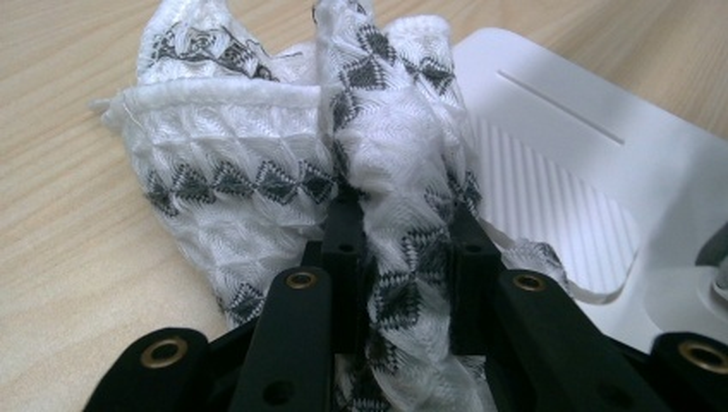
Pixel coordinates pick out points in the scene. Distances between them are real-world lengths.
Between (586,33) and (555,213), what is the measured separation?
0.17 meters

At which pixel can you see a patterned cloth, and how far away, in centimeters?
(258, 172), 8.8 centimeters

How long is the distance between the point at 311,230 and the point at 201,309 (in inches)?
1.29

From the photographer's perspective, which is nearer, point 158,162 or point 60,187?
point 158,162

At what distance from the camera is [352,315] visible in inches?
3.01

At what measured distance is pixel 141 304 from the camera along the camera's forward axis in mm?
103

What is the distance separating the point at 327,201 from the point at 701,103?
21.9 centimetres

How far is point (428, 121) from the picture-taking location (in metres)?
0.08

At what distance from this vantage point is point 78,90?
142mm

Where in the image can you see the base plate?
(584, 162)

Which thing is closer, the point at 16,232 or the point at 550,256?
the point at 550,256

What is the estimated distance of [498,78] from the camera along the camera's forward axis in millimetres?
154

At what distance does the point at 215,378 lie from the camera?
64 mm

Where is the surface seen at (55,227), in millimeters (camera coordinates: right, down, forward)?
(-93, 6, 111)

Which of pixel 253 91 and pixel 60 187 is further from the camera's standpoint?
pixel 60 187

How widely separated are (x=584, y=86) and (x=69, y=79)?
0.21m

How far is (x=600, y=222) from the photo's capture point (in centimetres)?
11.3

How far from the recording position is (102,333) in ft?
0.32

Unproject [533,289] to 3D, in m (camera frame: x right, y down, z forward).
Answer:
(0.032, 0.016, 0.071)
